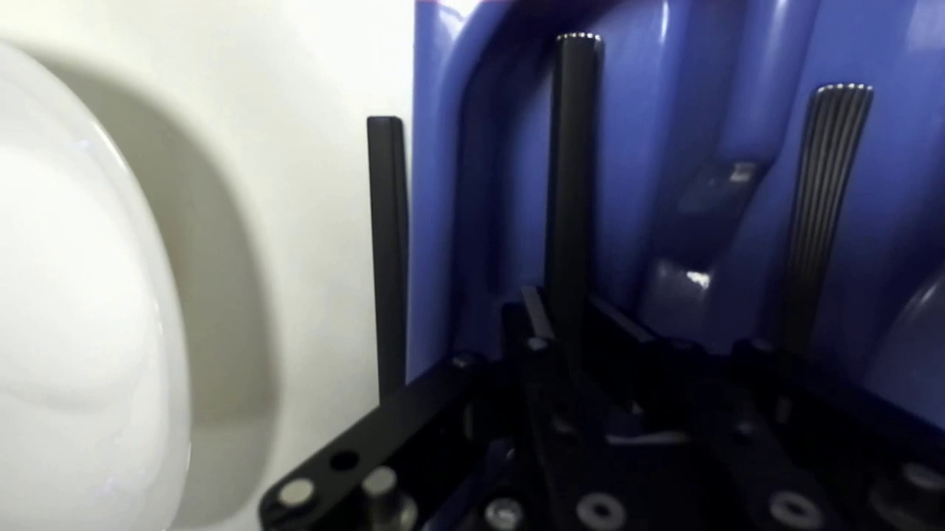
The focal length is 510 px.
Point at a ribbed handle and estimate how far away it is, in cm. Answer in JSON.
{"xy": [830, 169], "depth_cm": 13.8}
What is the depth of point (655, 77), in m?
0.139
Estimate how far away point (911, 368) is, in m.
0.150
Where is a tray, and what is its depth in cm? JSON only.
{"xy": [627, 110], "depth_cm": 14.4}
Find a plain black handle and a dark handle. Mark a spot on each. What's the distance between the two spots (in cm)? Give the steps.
Plain black handle: pixel (387, 243), depth ~ 17.2 cm
Dark handle: pixel (574, 148), depth ~ 14.2 cm
Difference across the image ~ 6.2 cm
Depth difference = 17.2 - 14.2 = 3.0 cm
Straight-line distance = sqrt(difference across the image**2 + depth difference**2) = sqrt(6.2**2 + 3.0**2) = 6.9 cm
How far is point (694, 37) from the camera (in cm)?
13.4
